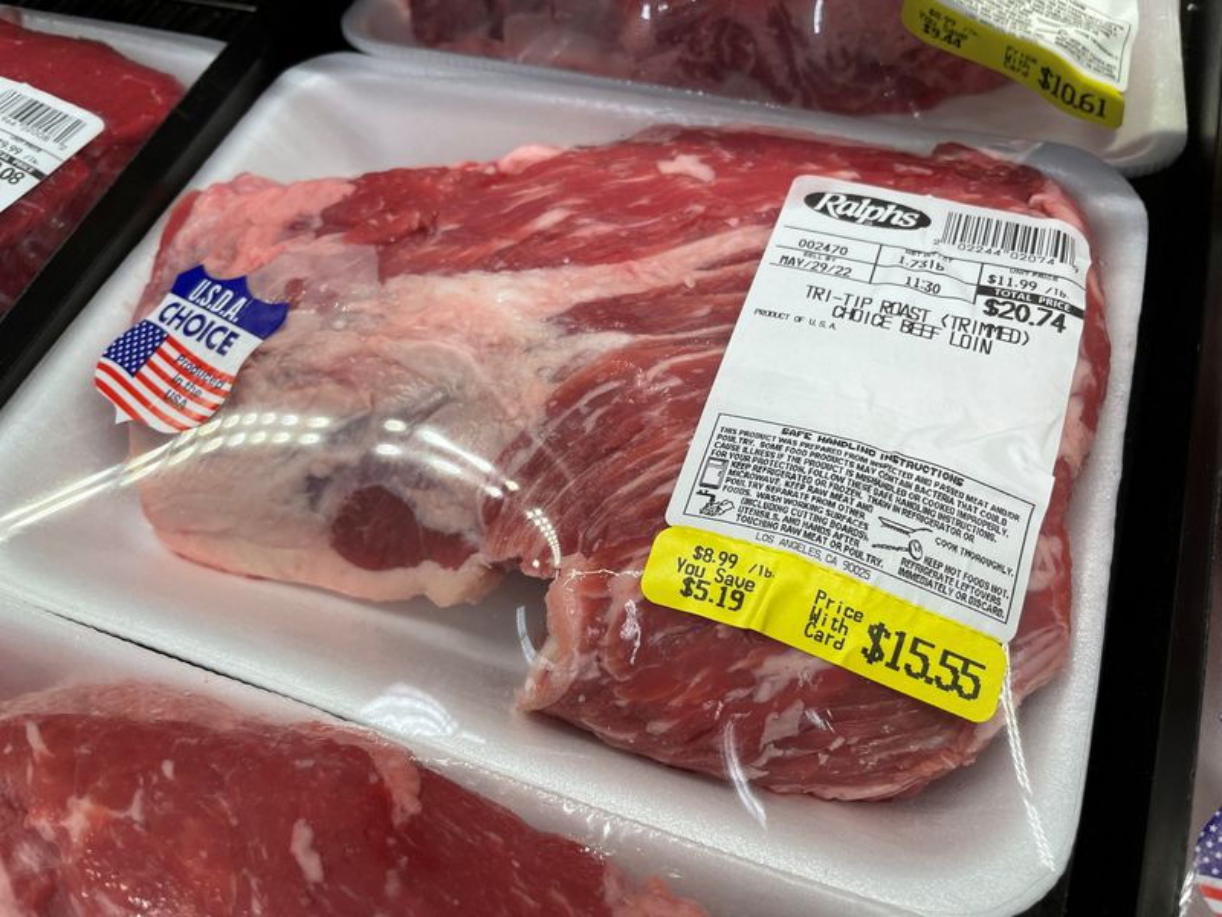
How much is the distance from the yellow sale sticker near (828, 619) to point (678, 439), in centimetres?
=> 4.2 centimetres.
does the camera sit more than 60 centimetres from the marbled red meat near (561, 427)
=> Nope.
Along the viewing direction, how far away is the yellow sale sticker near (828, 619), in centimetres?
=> 28.4 centimetres.
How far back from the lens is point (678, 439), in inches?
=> 11.9 inches.
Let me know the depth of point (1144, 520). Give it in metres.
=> 0.344 metres.
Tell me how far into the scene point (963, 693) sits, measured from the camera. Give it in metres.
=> 0.282 metres.
